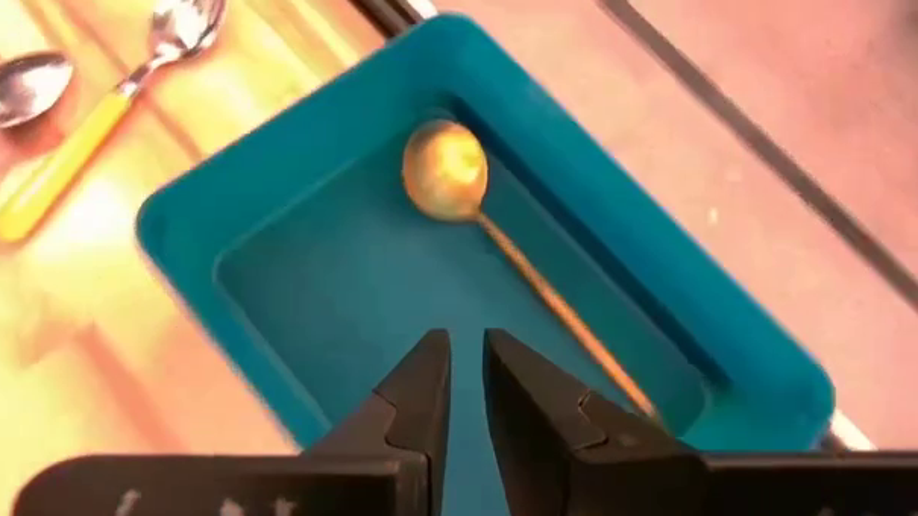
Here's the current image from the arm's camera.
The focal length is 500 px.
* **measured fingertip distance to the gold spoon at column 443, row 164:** 17.1 centimetres
